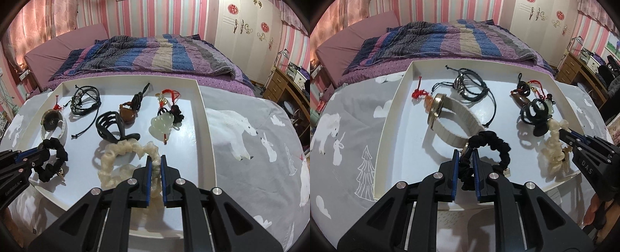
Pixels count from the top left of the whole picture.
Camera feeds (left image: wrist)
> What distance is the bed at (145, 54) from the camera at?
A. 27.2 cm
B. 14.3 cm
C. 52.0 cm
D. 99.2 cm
D
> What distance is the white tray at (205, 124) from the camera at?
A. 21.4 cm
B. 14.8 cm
B
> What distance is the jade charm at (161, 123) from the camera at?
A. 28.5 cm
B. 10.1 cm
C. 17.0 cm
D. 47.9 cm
C
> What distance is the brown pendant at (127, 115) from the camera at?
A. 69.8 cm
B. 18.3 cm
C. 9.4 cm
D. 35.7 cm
B
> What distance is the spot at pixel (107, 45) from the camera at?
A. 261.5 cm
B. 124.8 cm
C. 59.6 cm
B
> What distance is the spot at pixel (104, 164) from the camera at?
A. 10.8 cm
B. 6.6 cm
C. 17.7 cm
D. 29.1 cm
A
